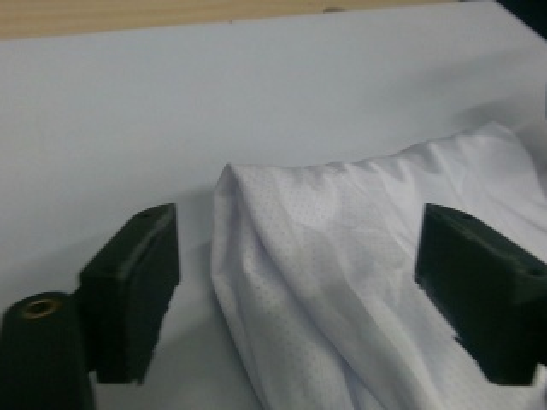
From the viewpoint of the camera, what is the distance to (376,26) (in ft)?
1.029

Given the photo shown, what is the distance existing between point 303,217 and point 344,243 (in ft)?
0.056

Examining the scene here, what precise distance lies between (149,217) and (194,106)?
112 mm

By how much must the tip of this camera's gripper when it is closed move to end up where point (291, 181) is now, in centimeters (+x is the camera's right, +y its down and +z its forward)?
(-0.2, -1.5, 2.4)

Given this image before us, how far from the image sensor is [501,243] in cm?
7.7

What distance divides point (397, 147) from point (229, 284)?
0.138 meters

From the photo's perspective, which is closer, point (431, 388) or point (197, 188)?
point (431, 388)

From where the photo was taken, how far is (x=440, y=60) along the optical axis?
0.311m

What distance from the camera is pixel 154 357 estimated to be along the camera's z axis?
0.376 feet

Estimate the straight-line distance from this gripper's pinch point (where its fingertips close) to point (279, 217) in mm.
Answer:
14

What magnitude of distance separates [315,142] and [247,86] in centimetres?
5.2

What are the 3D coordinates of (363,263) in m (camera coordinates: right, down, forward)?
(0.030, 0.020, 0.126)

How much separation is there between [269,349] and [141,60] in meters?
0.161

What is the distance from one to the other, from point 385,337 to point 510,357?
0.045m

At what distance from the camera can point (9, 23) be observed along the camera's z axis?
20.9 cm

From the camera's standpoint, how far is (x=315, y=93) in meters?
0.227

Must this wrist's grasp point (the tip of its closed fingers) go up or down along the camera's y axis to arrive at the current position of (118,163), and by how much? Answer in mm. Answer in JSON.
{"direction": "up", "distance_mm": 24}

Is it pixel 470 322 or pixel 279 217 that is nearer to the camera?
pixel 470 322

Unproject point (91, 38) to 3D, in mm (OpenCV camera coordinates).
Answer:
(-96, -88, 192)

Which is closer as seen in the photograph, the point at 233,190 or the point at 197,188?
the point at 233,190

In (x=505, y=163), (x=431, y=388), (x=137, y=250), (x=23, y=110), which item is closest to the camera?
(x=137, y=250)

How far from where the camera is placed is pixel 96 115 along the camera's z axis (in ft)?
0.537

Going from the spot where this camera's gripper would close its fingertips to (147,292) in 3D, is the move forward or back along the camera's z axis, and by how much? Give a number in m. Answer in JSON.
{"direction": "back", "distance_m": 0.039}

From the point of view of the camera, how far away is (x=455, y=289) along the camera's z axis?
84mm

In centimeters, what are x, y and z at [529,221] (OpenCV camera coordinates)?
(14.6, 0.9, 21.3)

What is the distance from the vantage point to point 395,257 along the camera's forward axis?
0.133 meters

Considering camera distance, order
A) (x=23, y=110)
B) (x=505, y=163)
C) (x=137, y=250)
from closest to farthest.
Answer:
(x=137, y=250) < (x=23, y=110) < (x=505, y=163)
